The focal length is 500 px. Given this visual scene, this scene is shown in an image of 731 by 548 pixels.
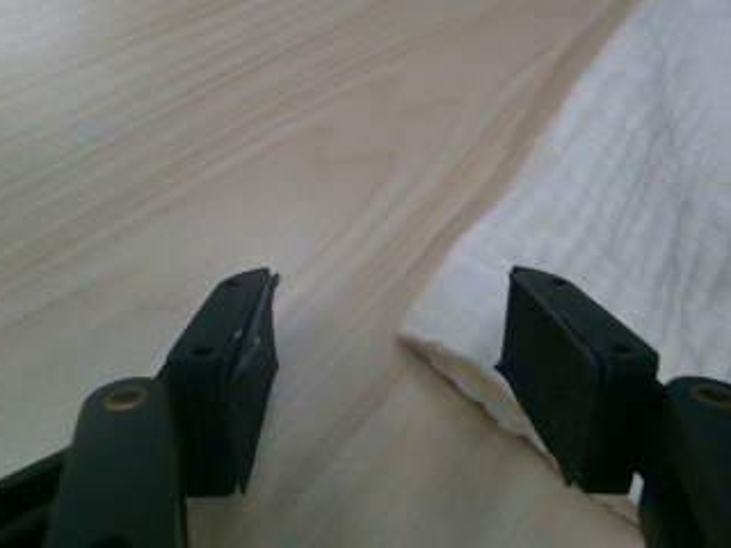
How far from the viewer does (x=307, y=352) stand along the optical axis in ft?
0.412

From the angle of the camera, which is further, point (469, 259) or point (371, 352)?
point (469, 259)

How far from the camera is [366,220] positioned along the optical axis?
0.488ft

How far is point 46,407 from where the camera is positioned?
0.104m

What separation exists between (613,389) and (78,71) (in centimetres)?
16.0

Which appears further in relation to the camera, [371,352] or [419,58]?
[419,58]

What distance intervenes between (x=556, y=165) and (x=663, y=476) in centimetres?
13.4

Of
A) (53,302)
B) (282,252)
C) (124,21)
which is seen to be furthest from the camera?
(124,21)

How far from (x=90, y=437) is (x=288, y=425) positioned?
6.3cm

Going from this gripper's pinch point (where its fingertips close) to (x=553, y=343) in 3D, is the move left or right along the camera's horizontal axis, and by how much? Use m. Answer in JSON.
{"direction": "right", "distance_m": 0.026}

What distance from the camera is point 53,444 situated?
0.101 meters

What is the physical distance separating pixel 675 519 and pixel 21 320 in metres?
0.129

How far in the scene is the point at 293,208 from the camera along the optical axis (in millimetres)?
143

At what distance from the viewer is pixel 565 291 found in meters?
0.091

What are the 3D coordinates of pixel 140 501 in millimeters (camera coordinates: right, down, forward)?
(-23, 23, 49)

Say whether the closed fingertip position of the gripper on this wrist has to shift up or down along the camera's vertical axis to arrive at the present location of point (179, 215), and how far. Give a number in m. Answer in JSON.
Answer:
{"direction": "up", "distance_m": 0.023}

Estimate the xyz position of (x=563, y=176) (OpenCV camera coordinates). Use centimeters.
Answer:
(7.0, -3.5, 18.0)

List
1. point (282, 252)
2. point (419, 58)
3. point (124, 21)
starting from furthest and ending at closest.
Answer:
point (419, 58), point (124, 21), point (282, 252)

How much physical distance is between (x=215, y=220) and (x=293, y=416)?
5.7 cm

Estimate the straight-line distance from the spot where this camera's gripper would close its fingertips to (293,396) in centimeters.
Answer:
3.2

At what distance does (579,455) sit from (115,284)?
0.106 m

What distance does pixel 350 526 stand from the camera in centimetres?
11.1

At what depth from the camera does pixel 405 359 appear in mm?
133

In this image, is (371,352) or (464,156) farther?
(464,156)

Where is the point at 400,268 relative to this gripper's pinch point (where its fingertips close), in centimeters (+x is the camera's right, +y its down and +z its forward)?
(0.6, -0.9, 3.1)

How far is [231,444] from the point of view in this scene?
69mm

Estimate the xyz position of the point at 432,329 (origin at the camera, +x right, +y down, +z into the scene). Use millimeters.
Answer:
(18, 15, 137)
